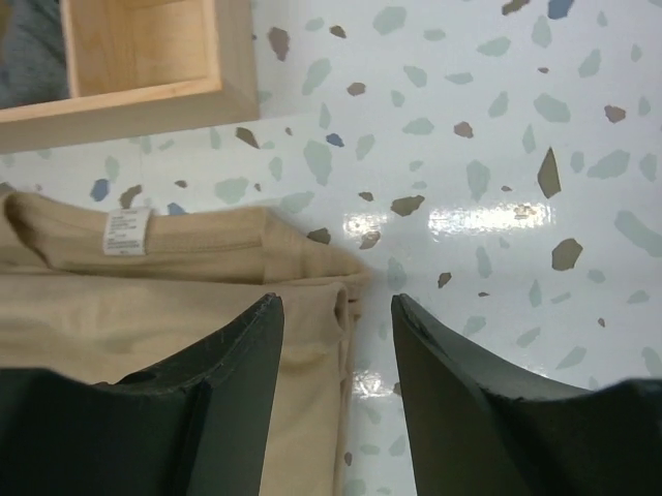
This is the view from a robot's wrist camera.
**Question:** Range to the tan cloth at <86, 314>? Round it. Spell it out.
**Answer:** Nineteen centimetres.

**Question:** teleop check: sideways distance from claw to the tan cloth at <86, 314>? Round it. Spell it out.
**Answer:** Left twelve centimetres.

